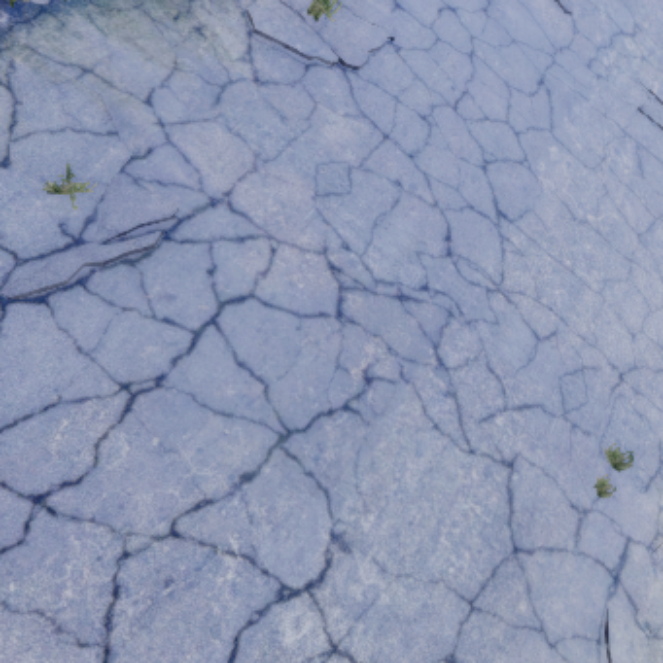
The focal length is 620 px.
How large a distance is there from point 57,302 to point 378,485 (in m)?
2.62

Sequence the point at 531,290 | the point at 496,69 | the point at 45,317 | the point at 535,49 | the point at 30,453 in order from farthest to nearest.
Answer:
the point at 535,49
the point at 496,69
the point at 531,290
the point at 45,317
the point at 30,453

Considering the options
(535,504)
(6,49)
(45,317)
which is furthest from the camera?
(535,504)

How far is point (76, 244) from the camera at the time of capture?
15.0 ft

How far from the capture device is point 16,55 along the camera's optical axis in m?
4.86

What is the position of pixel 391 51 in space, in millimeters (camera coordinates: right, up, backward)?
(671, 3039, -6531)

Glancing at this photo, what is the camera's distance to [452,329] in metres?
5.60

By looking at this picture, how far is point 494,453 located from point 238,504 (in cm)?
225

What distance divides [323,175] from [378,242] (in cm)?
78

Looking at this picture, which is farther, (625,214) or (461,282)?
(625,214)

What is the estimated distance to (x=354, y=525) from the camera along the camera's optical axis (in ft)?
15.3

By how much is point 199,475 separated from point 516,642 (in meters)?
2.77

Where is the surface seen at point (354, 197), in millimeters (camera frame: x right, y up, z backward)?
(238, 1245, -5669)

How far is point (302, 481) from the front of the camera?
4.62 m

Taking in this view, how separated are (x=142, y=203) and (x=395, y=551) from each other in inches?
126

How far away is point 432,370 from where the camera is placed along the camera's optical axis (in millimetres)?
5367

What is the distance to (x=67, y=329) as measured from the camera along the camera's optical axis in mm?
4354

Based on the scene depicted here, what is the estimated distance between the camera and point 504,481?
5.28 m

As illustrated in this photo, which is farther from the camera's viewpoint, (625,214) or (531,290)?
(625,214)

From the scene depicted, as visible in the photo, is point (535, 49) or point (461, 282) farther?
point (535, 49)

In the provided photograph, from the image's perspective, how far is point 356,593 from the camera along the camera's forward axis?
4.50 metres

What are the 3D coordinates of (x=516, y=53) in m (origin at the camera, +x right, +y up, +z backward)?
(2.35, 3.52, -7.44)

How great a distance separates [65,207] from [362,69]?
330cm
